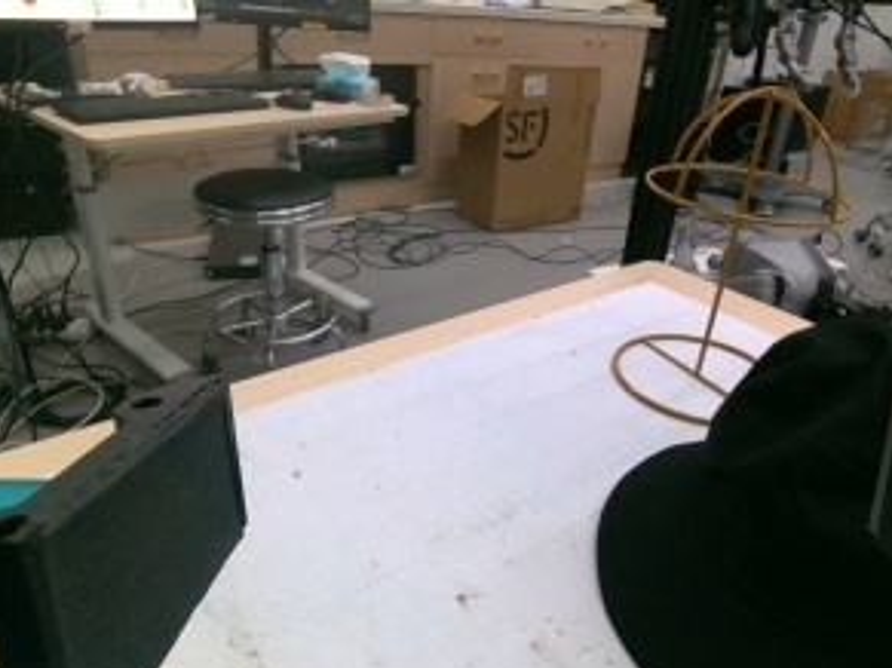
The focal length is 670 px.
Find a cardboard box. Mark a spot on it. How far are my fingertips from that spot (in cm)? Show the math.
Where the fingertips would meet: pixel (547, 411), depth ≈ 11.4 cm
Cardboard box: pixel (525, 136), depth ≈ 282.7 cm
Forward = object depth − fingertip depth = 282.7 − 11.4 = 271.3 cm
Right of the fingertips ≈ 13.8 cm
Down from the fingertips ≈ -99.3 cm
Total distance = √(forward² + right² + down²) = √(271.3² + 13.8² + (-99.3)²) = 289.2 cm
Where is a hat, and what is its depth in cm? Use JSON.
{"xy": [786, 635], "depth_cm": 35.7}
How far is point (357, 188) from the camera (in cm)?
297.2
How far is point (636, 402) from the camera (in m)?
0.582
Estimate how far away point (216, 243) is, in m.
2.422
